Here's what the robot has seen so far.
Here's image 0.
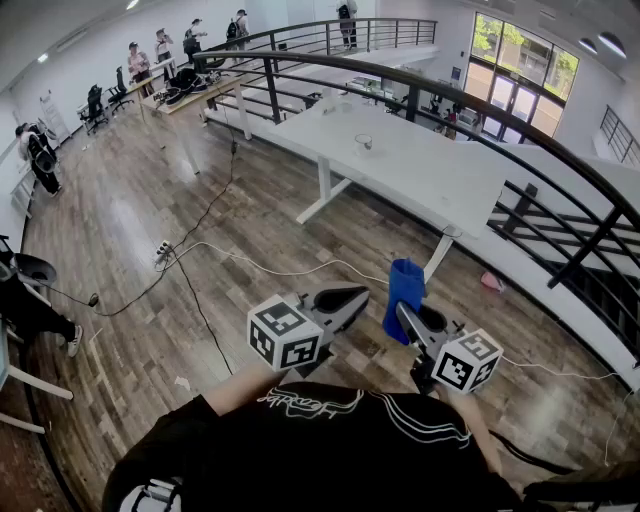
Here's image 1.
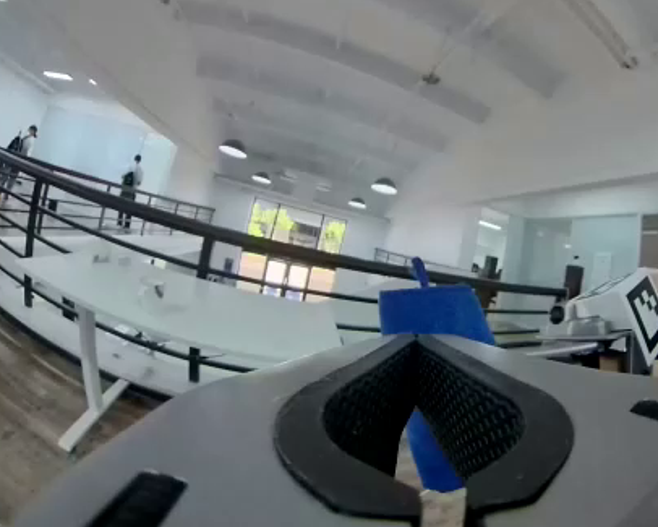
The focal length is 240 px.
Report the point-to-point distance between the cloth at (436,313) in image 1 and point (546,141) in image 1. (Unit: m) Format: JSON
{"answer_m": 3.67}
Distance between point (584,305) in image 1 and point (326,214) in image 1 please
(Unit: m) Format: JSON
{"answer_m": 7.08}
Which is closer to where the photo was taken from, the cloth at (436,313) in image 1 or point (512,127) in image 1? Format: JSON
{"answer": "cloth at (436,313) in image 1"}
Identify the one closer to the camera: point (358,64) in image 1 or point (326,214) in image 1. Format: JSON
{"answer": "point (358,64) in image 1"}
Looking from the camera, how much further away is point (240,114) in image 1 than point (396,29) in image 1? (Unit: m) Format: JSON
{"answer_m": 3.00}
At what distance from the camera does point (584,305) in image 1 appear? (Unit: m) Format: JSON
{"answer_m": 0.14}
